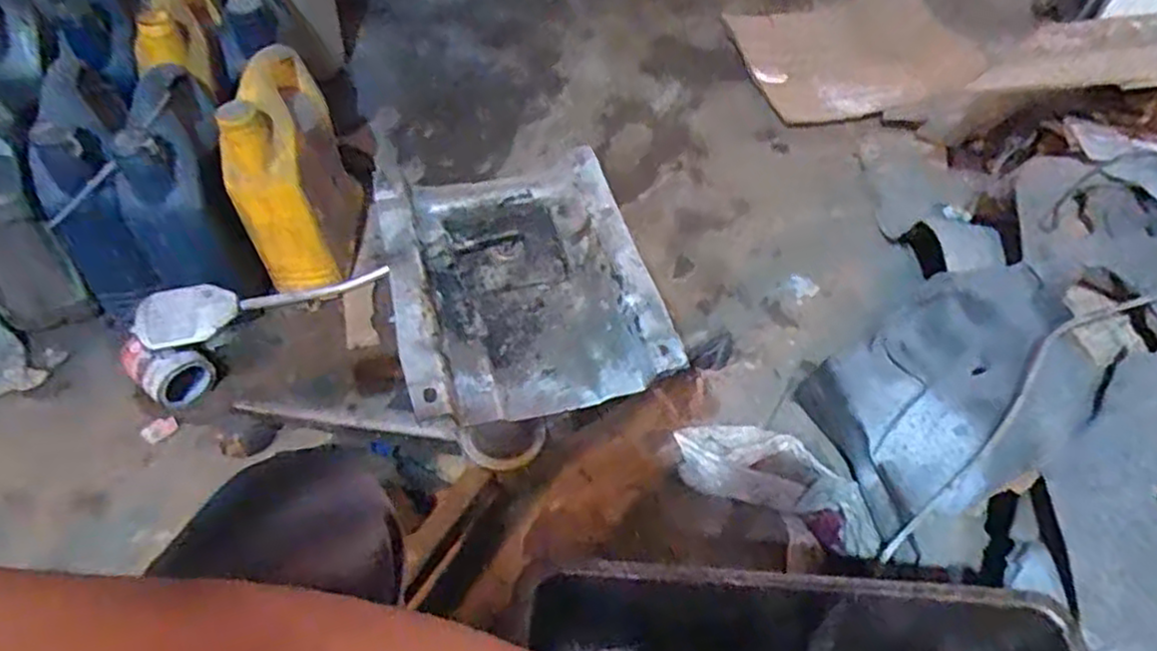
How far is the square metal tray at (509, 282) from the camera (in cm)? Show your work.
Endpoints: (396, 346), (684, 346)
True size ~ 20.7 cm
Size in pixels = 684 - 396 = 288 px
Focal length ~ 730 px
Distance from the camera = focal length * true size / size in pixels = 730 * 20.7 / 288 = 52.5 cm
